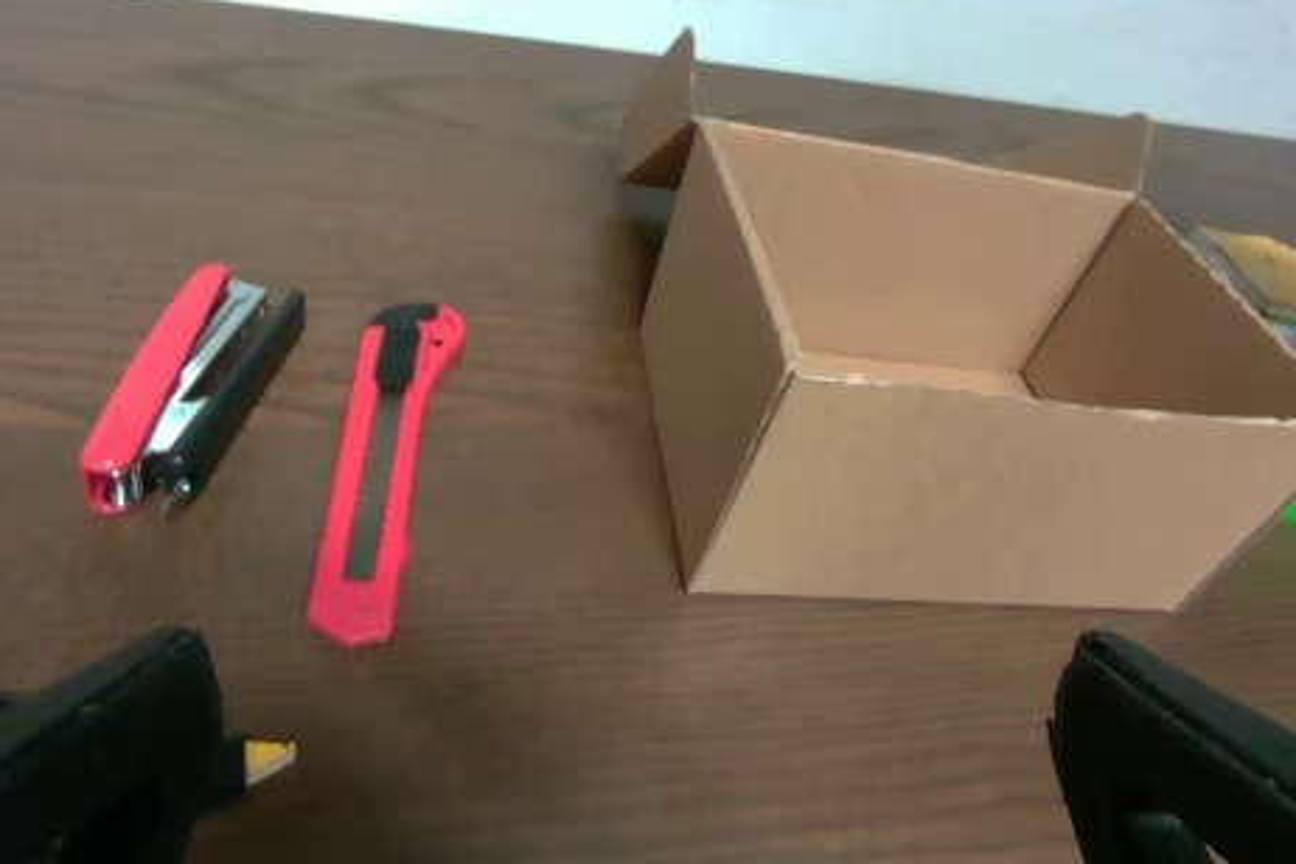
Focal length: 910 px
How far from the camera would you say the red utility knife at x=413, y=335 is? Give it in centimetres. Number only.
34.1
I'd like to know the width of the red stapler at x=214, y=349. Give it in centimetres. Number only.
3.7
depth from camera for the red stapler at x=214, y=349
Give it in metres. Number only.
0.298
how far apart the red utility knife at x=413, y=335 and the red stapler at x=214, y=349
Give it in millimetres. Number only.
70
